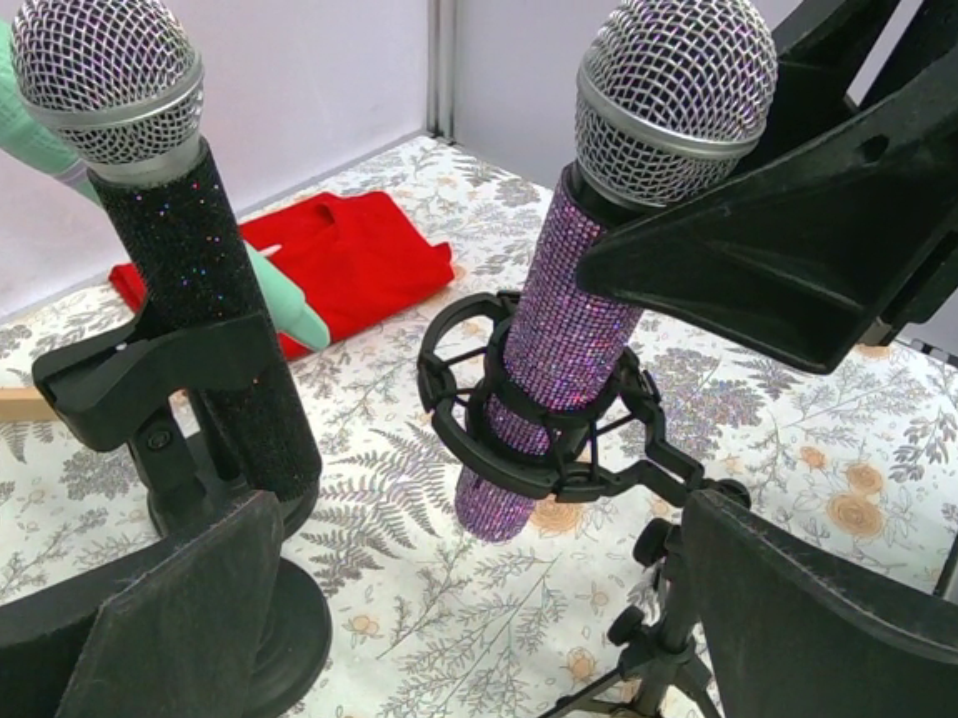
> In which direction and by how much should the end effector translate sideways to align with the purple microphone located at (677, 75)?
Approximately 45mm right.
> fingertips to the small tripod stand located at (662, 662) under 91mm?
No
> In this image, how far are the gripper's fingertips from the black microphone located at (107, 65)?
It measures 160mm.
> Determine if the end effector, advanced 56mm along its pointing direction, would still be short of the purple microphone located at (677, 75).
Yes
